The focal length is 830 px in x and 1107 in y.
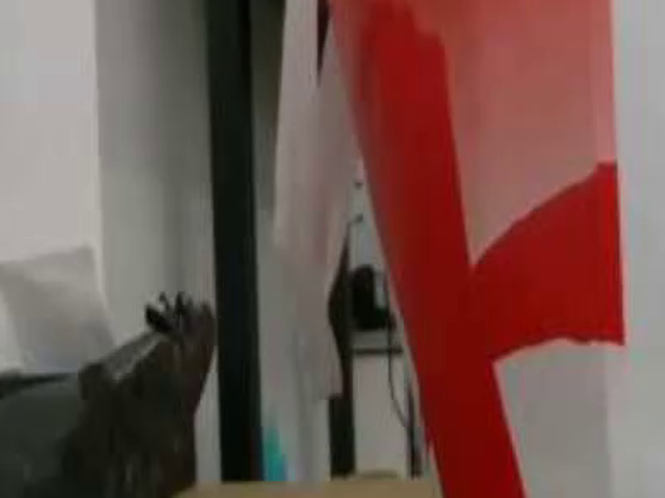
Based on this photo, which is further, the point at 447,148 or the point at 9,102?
the point at 9,102

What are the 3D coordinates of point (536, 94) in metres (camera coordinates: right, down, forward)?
(0.051, -0.029, 0.201)

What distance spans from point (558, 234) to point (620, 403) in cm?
3.4

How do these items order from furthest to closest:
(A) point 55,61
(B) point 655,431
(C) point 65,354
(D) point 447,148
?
(A) point 55,61 → (C) point 65,354 → (D) point 447,148 → (B) point 655,431

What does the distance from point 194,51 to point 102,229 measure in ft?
0.89

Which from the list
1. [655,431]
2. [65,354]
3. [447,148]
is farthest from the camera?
[65,354]

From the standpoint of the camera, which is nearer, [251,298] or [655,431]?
[655,431]

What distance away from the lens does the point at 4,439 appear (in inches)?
3.71

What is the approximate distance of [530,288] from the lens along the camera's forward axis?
0.20 m

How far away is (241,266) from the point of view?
3.362 ft

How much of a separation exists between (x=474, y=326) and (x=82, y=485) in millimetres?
137

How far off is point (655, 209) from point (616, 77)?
25 millimetres

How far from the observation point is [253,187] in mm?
1049

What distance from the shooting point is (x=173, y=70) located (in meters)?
1.08

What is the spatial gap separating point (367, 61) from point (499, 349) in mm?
91

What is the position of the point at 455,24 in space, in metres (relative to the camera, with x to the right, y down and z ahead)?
(0.034, -0.046, 0.225)

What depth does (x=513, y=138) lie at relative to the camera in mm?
206

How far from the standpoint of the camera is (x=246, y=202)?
3.379 feet

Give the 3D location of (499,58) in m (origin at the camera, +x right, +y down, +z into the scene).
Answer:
(0.043, -0.037, 0.211)

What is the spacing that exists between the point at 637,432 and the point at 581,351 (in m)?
0.02

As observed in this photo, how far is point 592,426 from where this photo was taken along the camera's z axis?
0.18 m

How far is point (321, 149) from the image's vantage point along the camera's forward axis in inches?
10.76
